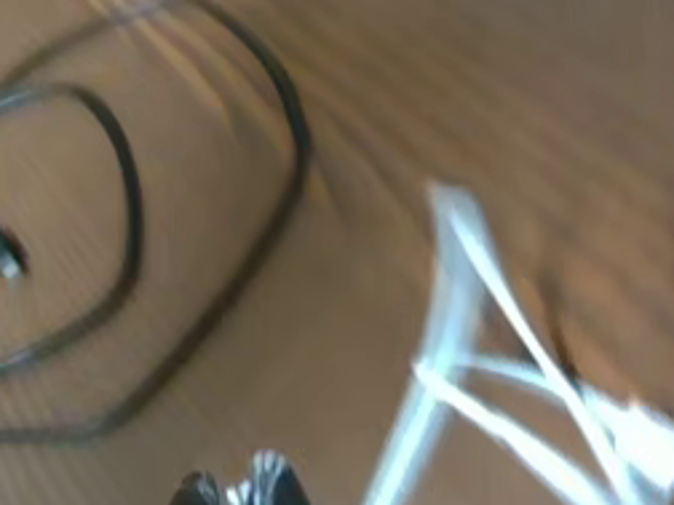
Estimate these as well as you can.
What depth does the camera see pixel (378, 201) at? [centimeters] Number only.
29.9
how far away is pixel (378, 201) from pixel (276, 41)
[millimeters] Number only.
92
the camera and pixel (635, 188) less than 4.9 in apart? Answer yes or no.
no
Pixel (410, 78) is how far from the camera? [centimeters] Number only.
31.9
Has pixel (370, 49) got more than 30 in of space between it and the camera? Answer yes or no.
no
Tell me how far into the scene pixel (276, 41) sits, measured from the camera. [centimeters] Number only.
34.8
